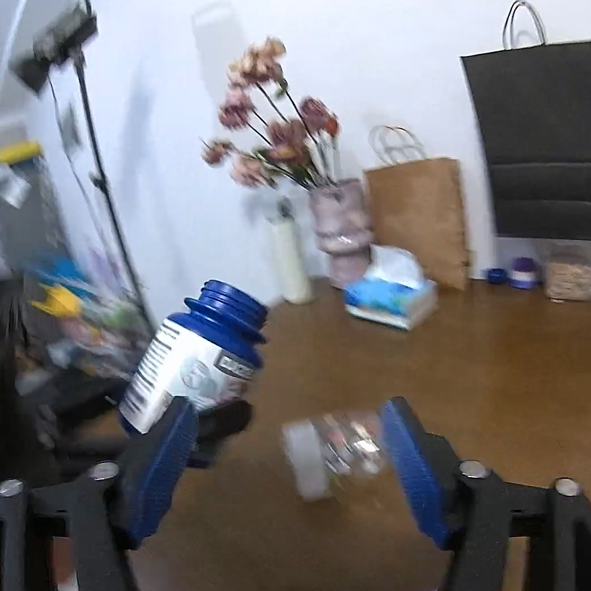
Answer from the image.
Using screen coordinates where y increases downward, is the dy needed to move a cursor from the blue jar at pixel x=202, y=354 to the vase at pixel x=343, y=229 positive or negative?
negative
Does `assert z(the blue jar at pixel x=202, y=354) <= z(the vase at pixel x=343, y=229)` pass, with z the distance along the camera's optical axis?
yes
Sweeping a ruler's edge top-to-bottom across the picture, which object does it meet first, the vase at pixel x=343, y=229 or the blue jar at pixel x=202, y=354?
the vase
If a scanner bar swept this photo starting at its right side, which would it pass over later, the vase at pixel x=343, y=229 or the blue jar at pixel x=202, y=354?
the blue jar
